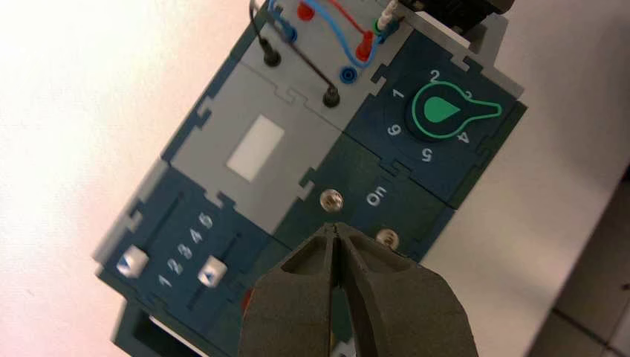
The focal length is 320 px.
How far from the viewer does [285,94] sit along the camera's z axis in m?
0.25

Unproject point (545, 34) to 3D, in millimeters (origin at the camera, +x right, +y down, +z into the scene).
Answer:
(242, -152, 333)

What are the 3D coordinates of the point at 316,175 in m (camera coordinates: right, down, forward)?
(0.002, -0.003, 0.253)

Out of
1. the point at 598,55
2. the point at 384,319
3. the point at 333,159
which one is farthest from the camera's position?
the point at 598,55

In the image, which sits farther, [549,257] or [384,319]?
[549,257]

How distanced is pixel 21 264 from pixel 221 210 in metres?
0.27

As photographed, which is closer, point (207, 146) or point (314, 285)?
point (314, 285)

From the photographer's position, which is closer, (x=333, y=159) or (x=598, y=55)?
(x=333, y=159)

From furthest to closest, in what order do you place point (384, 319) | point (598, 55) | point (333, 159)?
1. point (598, 55)
2. point (333, 159)
3. point (384, 319)

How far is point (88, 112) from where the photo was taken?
0.34m

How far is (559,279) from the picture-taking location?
338 millimetres

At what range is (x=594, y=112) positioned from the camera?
13.13 inches

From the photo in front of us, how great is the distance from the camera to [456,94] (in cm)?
23.1

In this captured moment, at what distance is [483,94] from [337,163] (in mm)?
126

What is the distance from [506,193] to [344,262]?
0.29 metres

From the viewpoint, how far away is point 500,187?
13.22 inches

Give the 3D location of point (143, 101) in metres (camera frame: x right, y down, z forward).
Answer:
(-0.182, -0.084, 0.342)

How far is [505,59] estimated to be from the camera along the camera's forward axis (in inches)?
13.15

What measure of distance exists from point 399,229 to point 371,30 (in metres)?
0.16

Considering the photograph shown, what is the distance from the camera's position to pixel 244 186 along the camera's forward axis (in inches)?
10.03

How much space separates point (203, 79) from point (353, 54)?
0.568 ft

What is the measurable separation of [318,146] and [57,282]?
0.33 metres

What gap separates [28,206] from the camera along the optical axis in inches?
13.55
